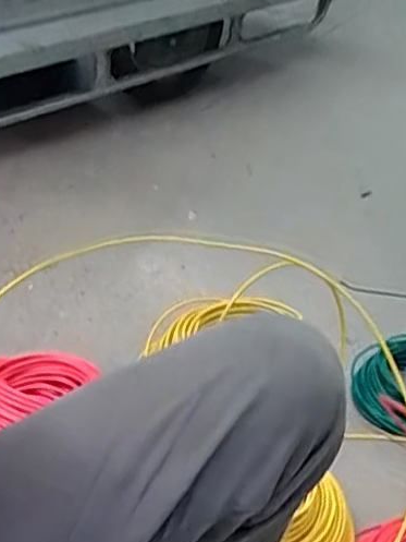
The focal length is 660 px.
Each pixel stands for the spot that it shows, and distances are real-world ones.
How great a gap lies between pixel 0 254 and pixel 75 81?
0.564 metres

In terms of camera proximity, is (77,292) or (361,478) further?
(77,292)

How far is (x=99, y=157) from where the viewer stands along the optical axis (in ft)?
4.978

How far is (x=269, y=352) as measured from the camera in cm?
40.8

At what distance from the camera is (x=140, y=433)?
413 mm

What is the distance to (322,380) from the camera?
399mm

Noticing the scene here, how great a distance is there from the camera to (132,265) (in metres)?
1.220

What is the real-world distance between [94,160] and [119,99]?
0.825ft

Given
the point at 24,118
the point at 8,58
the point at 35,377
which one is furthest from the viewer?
the point at 24,118

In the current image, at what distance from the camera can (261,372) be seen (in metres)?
0.396

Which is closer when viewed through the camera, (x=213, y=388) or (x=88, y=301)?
(x=213, y=388)

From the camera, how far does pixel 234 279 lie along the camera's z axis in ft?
3.773

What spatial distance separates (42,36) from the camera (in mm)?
1451

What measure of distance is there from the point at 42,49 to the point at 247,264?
2.401 ft

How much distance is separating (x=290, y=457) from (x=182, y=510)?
77 mm

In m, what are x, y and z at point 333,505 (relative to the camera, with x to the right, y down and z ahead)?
(0.160, 0.288, 0.817)

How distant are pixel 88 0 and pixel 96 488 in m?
1.355

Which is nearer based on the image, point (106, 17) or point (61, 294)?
point (61, 294)

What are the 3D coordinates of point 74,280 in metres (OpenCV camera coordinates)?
(-0.236, 0.018, 1.206)

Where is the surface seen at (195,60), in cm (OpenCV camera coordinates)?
(-2.0, -54.7, 171.5)

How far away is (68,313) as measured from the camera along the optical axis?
1158mm

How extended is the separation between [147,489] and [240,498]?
2.32 inches

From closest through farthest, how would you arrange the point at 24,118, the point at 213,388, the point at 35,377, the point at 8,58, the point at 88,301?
1. the point at 213,388
2. the point at 35,377
3. the point at 88,301
4. the point at 8,58
5. the point at 24,118
